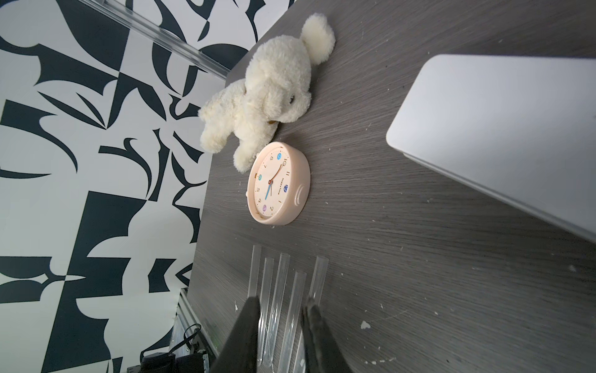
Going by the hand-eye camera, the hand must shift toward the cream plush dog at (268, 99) up.
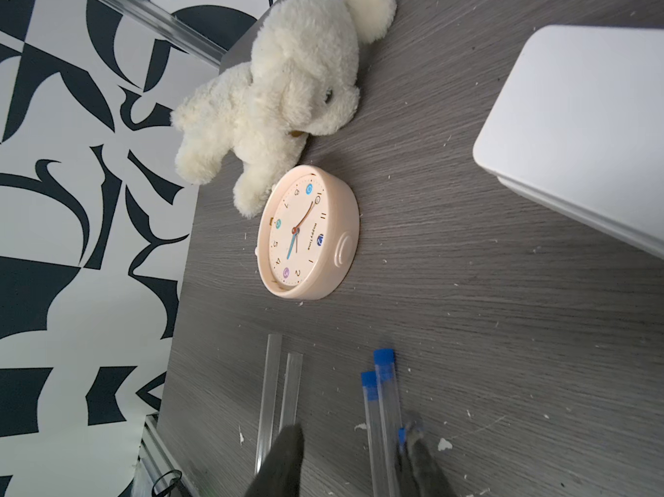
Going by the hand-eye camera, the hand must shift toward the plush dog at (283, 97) up.
